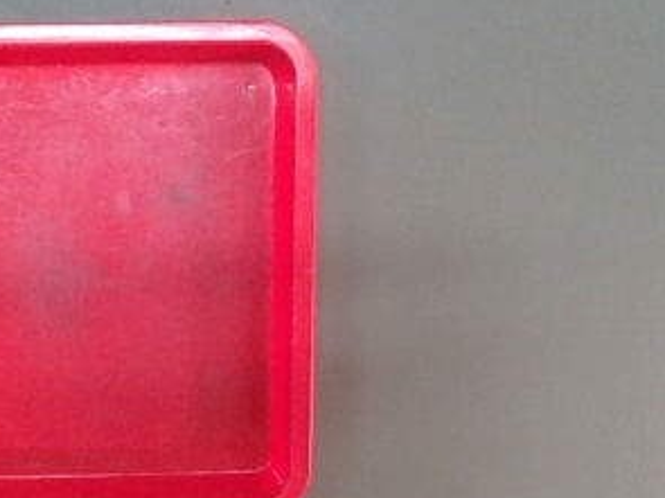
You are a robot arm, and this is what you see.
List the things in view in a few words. A red tray on a plain grey surface
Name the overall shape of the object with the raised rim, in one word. Rectangular
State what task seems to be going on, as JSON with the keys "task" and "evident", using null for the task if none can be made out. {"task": null, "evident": false}
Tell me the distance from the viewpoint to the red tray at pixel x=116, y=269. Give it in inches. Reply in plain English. Estimated at 22.8 inches.
